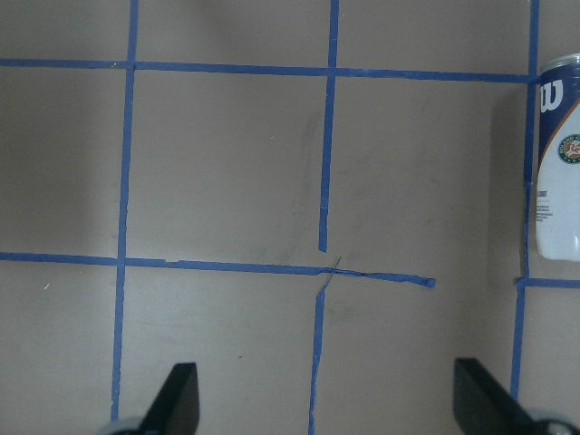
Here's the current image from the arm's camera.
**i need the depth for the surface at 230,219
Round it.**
about 51 cm

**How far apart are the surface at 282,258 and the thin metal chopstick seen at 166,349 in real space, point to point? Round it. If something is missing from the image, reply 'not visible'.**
not visible

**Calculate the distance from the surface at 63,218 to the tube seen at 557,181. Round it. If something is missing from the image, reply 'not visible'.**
about 56 cm

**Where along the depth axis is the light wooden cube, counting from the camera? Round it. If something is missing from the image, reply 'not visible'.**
not visible

